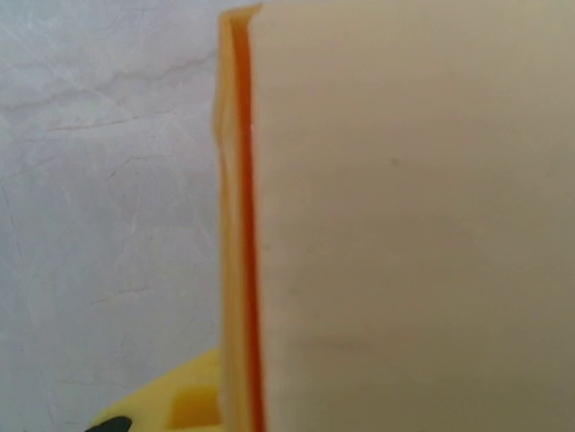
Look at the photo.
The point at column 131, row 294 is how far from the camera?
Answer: I'd estimate 132 mm.
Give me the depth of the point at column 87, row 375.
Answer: It's roughly 125 mm from the lens.
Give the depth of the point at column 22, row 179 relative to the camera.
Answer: Around 143 mm.
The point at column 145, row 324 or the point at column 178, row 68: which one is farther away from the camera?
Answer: The farther one is the point at column 178, row 68.
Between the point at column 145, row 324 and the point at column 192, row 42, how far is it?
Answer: About 95 mm, straight-line.
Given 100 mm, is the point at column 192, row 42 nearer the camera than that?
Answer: no
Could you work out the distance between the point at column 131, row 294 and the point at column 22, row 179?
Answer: That's roughly 53 mm.
